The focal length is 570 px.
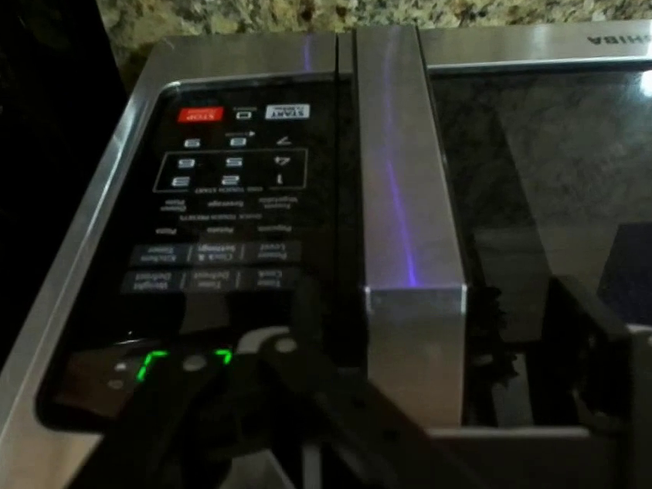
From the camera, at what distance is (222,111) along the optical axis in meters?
0.261

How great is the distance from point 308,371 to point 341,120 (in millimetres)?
163

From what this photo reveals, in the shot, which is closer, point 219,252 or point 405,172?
point 405,172

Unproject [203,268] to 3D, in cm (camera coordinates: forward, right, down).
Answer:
(19.3, -4.2, 0.8)

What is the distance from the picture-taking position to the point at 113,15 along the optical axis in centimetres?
33.4

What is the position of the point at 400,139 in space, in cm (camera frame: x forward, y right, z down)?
(17.2, 2.3, -3.2)

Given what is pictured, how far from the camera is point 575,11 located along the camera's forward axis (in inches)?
12.80

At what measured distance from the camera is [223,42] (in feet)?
1.001

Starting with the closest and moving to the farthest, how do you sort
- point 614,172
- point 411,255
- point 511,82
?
point 411,255, point 614,172, point 511,82

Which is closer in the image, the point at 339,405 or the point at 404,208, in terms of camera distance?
the point at 339,405

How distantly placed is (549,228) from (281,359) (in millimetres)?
135

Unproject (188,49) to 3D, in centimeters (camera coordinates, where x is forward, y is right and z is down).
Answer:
(30.1, -7.2, -10.3)

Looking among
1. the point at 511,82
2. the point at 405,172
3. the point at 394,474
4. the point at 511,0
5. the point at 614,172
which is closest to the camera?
the point at 394,474

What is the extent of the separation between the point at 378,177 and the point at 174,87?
159 millimetres

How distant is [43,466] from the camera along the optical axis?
5.78 inches

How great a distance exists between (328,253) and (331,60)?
13.0cm

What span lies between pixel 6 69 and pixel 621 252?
30.9 cm

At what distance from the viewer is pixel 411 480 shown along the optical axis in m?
0.074

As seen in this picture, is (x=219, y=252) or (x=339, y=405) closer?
(x=339, y=405)

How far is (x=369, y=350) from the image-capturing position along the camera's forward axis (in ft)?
0.457

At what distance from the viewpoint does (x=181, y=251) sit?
200 mm

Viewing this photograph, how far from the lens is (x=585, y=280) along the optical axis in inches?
7.60

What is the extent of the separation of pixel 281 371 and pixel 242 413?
13 millimetres
